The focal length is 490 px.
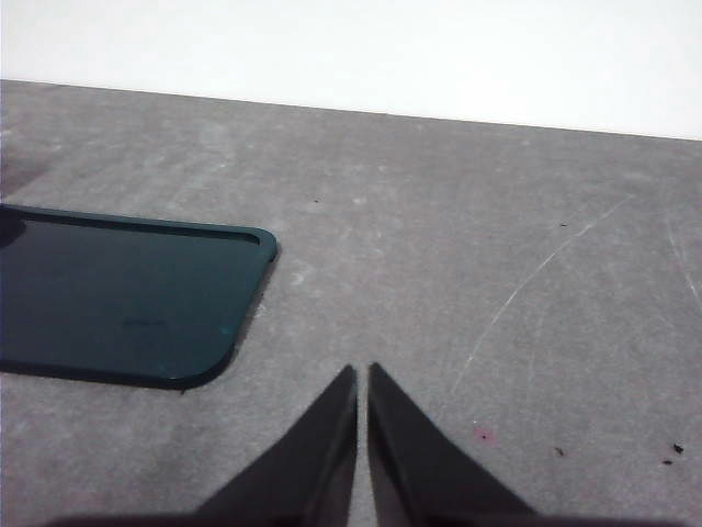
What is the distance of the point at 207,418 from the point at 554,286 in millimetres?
257

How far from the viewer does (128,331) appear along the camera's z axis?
0.975 ft

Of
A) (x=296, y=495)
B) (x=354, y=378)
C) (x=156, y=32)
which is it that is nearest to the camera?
(x=296, y=495)

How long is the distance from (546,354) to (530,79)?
451 mm

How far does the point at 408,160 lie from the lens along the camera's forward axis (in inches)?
21.88

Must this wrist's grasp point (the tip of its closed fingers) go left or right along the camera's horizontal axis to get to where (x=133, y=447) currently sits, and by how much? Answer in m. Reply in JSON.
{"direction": "left", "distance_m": 0.108}

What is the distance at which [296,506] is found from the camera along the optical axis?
6.8cm

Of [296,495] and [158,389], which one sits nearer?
[296,495]

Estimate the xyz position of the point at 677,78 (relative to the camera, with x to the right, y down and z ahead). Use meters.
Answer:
(0.394, -0.228, 0.614)

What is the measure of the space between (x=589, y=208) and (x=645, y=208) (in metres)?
0.058

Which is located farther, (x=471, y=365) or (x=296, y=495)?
(x=471, y=365)

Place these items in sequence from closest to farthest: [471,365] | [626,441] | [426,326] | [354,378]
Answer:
[354,378], [626,441], [471,365], [426,326]

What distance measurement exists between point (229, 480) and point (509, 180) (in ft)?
1.356

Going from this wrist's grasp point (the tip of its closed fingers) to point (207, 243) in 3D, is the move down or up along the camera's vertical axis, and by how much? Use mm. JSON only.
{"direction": "up", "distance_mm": 44}

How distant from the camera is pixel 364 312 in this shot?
329 mm

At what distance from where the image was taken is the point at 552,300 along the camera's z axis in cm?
35.2

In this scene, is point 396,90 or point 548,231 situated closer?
point 548,231

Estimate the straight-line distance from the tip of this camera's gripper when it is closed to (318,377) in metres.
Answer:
0.162

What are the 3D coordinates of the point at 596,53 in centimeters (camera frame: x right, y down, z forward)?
(29.0, -25.7, 61.0)

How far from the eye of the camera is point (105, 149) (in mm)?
532

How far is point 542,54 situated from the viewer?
24.32 inches

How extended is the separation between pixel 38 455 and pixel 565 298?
32.7 centimetres

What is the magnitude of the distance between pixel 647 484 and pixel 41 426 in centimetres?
29.2

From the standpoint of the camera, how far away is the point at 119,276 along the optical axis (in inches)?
13.53

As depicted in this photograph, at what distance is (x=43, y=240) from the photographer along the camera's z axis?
1.231 feet

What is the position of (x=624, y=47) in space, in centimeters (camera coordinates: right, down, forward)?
(32.2, -26.1, 60.4)

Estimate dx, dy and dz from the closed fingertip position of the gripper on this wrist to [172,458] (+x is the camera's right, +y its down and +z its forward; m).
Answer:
(-0.088, 0.062, 0.109)
